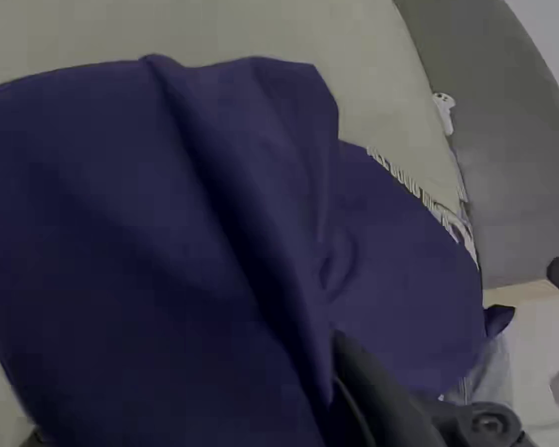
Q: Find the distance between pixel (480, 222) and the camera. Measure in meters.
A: 0.598 meters
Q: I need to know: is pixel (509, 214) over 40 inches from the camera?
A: No
